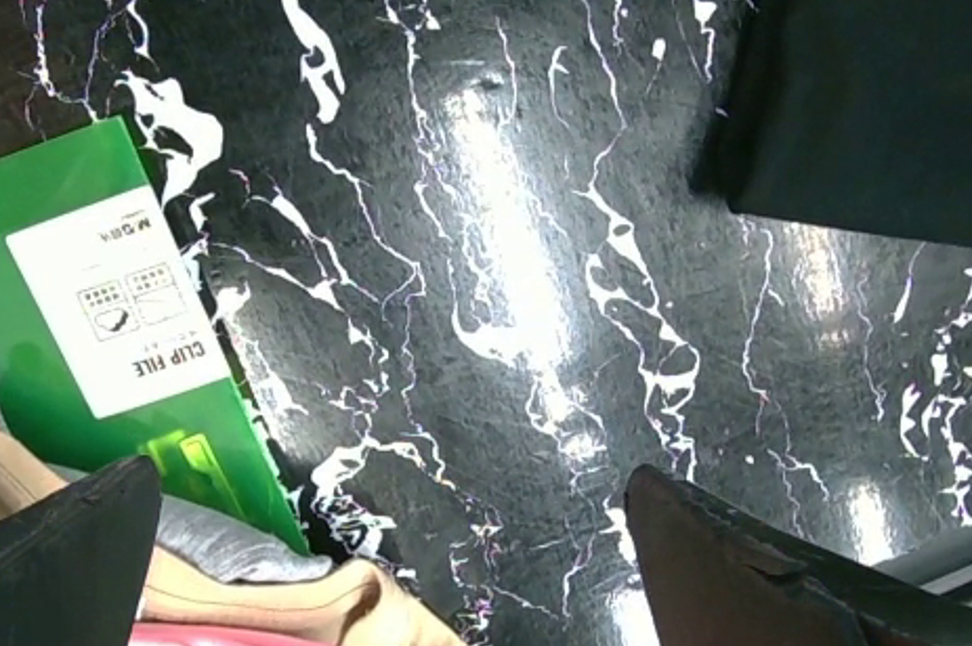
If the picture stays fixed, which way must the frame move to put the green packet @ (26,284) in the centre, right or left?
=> Left.
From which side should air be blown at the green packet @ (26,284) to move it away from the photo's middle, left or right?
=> Right.
